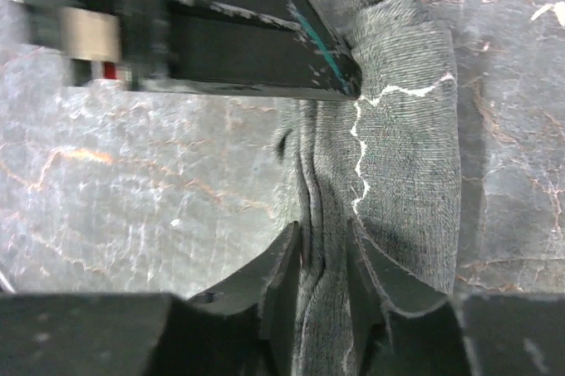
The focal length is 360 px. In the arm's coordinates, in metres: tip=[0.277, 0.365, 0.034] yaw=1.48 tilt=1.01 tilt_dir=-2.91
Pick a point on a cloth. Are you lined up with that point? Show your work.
Cloth: pixel (366, 151)
Spot straight below the gripper: (335, 228)
Gap right in the picture ≈ 0.016 m
Gap up in the picture ≈ 0.034 m
Picture right, in the arm's axes = (cos(yaw), sin(yaw)) = (cos(1.48), sin(1.48)) = (0.091, 0.996)
Picture up, in the arm's axes = (-sin(yaw), cos(yaw)) = (-0.996, 0.091)
Move = gap right × picture right + gap up × picture up = 0.016 × (0.091, 0.996) + 0.034 × (-0.996, 0.091) = (-0.032, 0.019) m
Goal = tip + move = (0.277, 0.365) + (-0.032, 0.019) = (0.245, 0.384) m
Distance to move = √((-0.032)² + 0.019²) = 0.037 m
Lined up (within 0.02 m)? 0.037 ≥ 0.02, so no
